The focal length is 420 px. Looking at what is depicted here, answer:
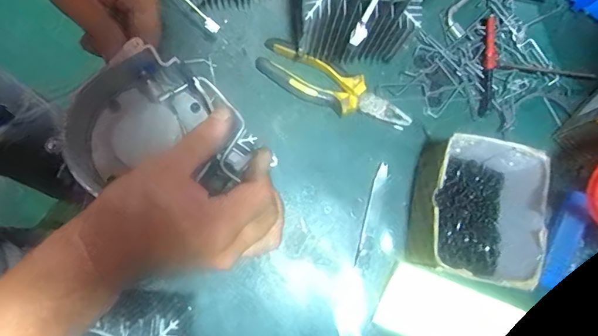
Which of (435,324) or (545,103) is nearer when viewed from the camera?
(435,324)

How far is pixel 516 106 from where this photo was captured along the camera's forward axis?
53.1 cm

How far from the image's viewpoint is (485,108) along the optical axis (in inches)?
20.91

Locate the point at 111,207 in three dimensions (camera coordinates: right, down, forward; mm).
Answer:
(-113, 24, 252)

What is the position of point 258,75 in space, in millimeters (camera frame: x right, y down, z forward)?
(-52, -117, 530)

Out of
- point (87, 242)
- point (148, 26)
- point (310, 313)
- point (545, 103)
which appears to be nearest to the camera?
point (87, 242)

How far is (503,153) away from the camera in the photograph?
0.451 meters

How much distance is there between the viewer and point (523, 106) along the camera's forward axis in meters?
0.533

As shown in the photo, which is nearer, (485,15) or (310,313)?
(310,313)

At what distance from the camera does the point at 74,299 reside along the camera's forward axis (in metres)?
0.235

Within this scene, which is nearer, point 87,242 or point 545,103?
point 87,242

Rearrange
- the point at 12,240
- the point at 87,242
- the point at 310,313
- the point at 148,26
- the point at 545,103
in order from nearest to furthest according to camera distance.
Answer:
the point at 87,242
the point at 148,26
the point at 310,313
the point at 545,103
the point at 12,240

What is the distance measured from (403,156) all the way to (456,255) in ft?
0.437

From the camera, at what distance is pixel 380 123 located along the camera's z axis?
52.9cm

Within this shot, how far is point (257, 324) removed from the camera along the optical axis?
1.577ft

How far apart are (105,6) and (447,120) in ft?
1.319

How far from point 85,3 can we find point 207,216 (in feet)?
0.638

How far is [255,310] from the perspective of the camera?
0.482 m

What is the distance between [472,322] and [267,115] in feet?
1.147

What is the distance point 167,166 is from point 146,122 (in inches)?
2.64

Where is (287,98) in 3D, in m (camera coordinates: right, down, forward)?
(-0.014, -0.089, 0.528)

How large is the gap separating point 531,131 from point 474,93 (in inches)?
3.27

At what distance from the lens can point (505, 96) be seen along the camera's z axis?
1.749 ft
